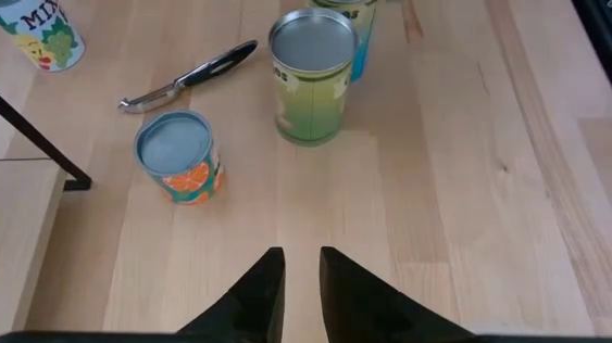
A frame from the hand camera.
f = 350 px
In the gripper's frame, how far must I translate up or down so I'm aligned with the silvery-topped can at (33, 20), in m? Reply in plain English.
The up/down move of the end effector in its own frame that lines it up with the silvery-topped can at (33, 20) is 0.105 m up.
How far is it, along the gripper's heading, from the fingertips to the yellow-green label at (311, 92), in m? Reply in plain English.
The along-axis distance from the fingertips to the yellow-green label at (311, 92) works out to 0.187 m.
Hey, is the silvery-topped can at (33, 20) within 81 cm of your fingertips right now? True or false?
True
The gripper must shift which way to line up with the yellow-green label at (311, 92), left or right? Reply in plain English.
Aligning the TCP with the yellow-green label at (311, 92) requires a shift to the right.
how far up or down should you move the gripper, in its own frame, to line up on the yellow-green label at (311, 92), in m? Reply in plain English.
In the gripper's frame, the vertical correction needed to align with the yellow-green label at (311, 92) is 0.040 m up.
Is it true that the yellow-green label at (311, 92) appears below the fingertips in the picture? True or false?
False.
